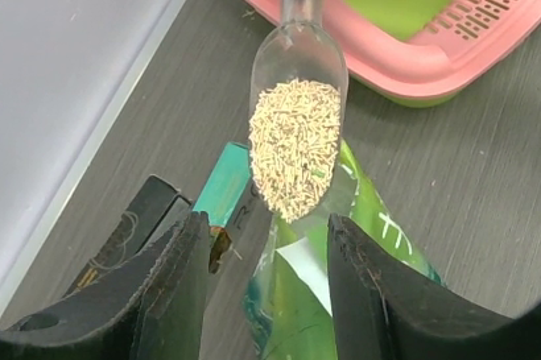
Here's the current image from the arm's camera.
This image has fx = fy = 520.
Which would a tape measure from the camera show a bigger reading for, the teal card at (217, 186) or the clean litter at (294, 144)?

the teal card

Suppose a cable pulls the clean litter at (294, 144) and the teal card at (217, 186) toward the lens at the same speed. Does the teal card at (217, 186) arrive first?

no

